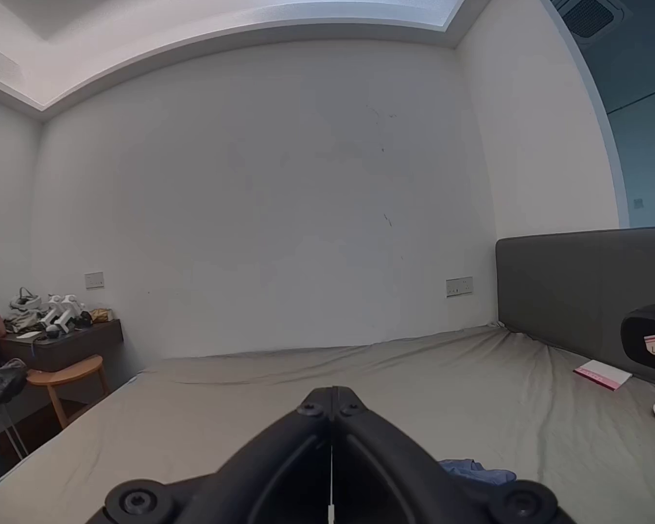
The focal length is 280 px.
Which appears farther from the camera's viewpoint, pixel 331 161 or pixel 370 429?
pixel 331 161

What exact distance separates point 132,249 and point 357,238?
127.9 centimetres

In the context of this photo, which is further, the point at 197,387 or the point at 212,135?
the point at 212,135

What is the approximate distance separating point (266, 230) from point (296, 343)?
0.610m

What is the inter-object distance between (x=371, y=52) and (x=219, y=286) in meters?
1.667

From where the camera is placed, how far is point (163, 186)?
1.346m

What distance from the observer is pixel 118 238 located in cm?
133.4

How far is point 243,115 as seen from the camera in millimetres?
1365

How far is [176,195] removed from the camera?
1351mm

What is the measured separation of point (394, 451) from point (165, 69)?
2131 millimetres

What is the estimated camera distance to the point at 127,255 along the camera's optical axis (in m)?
1.339

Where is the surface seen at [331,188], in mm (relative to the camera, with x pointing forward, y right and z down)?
(1396, 21, -382)

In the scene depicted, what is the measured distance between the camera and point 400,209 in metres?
1.415

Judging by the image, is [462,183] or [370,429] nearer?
[370,429]

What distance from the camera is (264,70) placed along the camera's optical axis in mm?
1366

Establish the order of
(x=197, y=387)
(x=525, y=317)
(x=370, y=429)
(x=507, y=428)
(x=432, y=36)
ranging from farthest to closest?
(x=432, y=36)
(x=525, y=317)
(x=197, y=387)
(x=507, y=428)
(x=370, y=429)

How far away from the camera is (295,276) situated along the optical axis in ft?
4.566

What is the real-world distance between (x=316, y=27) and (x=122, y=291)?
1946 mm

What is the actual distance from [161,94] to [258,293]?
141.2 centimetres

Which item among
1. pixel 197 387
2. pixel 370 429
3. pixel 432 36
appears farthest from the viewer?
pixel 432 36

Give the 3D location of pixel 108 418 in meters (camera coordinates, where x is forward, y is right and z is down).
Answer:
(0.678, -0.796, 0.558)

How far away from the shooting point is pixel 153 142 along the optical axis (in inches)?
52.64

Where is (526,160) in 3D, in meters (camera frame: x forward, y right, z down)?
(1.096, 1.003, -0.520)
